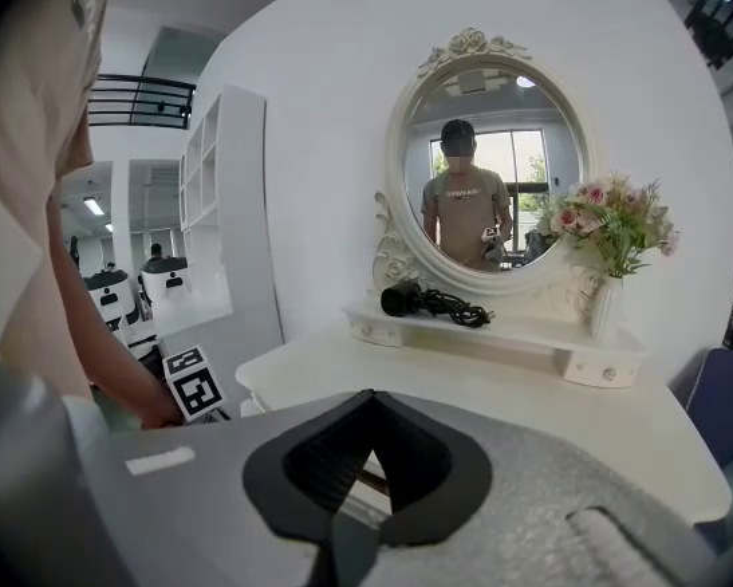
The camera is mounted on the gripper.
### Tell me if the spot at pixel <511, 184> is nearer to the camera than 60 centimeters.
yes

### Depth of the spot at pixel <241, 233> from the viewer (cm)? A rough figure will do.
86 centimeters

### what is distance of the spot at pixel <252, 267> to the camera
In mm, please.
925 millimeters

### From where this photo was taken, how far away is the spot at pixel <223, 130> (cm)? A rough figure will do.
67 centimeters

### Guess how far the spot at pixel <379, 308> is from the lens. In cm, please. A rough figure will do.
53 centimeters

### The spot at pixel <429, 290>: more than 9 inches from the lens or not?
yes

